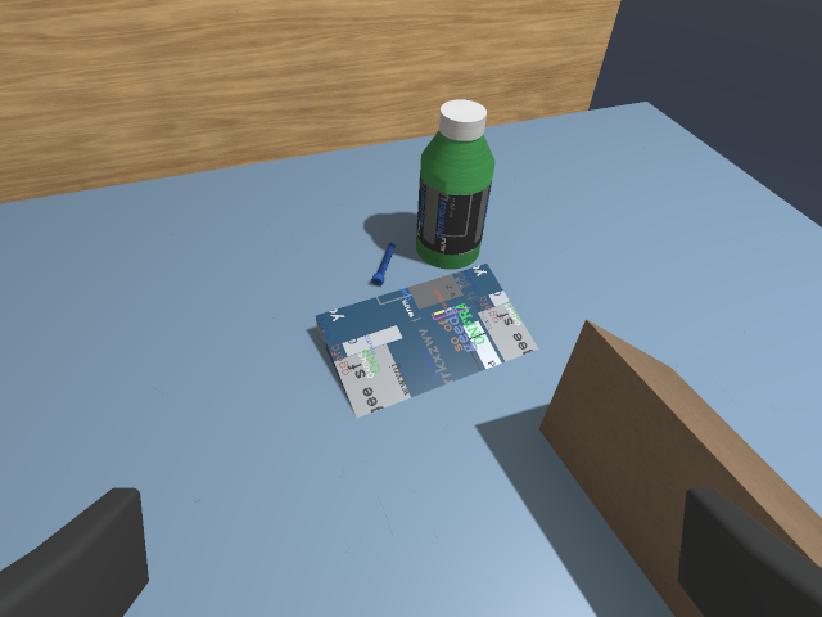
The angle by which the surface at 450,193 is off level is 90 degrees.
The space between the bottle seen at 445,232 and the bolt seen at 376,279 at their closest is 0.7 inches.
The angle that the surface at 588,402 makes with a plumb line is 0 degrees.
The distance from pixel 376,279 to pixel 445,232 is 2.4 inches.
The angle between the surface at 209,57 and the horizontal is 90 degrees.
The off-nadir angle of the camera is 43 degrees.
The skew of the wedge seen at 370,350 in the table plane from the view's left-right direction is 25 degrees.
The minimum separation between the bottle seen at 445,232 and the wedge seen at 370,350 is 0.7 inches.
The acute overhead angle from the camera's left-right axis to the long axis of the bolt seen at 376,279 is 76 degrees.
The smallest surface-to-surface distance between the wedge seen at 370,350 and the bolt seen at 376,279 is 0.9 inches.
